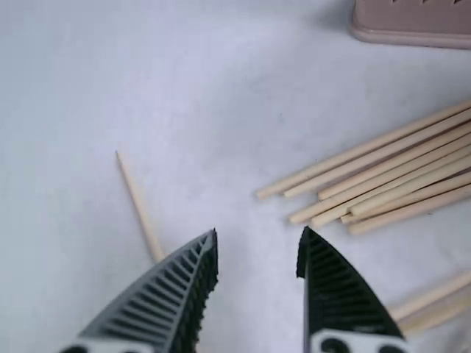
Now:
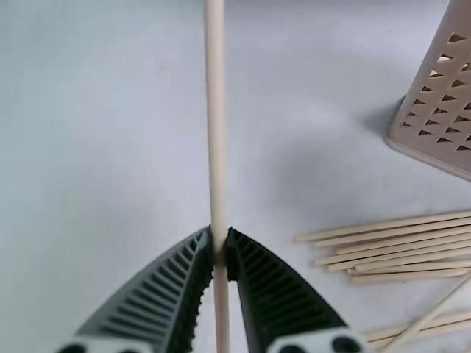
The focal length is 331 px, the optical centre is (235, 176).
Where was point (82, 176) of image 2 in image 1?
out of view
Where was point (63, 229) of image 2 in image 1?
out of view
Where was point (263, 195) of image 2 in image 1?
[204, 150]
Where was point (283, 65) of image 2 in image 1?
out of view
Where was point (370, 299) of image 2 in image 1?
[385, 252]
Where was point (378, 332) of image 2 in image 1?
[410, 298]
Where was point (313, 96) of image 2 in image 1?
[246, 11]
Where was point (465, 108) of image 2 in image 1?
out of view
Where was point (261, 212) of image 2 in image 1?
[205, 174]
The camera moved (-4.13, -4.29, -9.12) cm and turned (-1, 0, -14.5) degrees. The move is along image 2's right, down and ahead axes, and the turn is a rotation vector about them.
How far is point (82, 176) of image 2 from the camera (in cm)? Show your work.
Match in image 1: out of view, so can't triangulate
Estimated depth: about 34.7 cm
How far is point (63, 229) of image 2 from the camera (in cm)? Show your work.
Match in image 1: out of view, so can't triangulate
Estimated depth: about 32.4 cm
